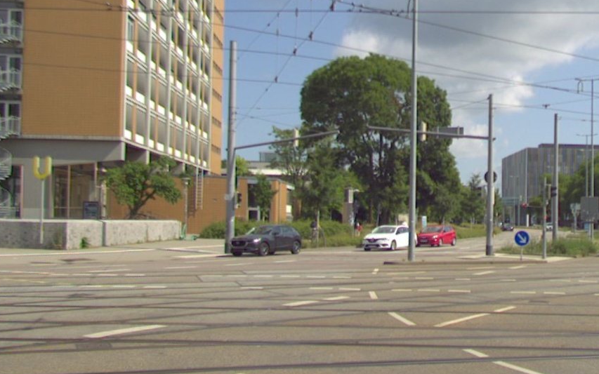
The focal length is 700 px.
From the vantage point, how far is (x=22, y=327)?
1155 cm

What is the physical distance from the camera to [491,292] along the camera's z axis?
16.3 m

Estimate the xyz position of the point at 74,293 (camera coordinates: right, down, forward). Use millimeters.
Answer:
(-5076, 2412, 17270)

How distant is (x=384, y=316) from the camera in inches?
483

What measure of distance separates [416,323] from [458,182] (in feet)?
222

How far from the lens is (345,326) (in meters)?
11.1

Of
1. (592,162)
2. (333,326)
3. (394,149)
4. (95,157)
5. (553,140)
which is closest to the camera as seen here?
(333,326)

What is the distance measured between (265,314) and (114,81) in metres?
49.9

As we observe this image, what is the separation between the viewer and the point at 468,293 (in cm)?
1605

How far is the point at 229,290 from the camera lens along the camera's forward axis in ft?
57.5

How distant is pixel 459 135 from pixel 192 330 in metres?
23.6

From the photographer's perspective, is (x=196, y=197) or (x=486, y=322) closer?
(x=486, y=322)

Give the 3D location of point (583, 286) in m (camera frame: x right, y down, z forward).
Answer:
(7.51, 2.58, 17.63)

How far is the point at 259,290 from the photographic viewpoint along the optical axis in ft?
57.1

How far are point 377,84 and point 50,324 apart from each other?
6667 cm

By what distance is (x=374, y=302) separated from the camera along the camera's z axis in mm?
14451

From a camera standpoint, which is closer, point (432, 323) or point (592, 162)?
point (432, 323)

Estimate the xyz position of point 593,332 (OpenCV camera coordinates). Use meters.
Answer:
(4.44, 2.15, 10.01)

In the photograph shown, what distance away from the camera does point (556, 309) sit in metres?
13.1

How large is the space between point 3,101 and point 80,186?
28.8ft

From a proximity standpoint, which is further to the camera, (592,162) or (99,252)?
(592,162)

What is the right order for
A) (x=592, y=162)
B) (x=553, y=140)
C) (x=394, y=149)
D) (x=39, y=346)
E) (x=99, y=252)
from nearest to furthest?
(x=39, y=346), (x=553, y=140), (x=99, y=252), (x=592, y=162), (x=394, y=149)

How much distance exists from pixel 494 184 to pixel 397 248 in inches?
389
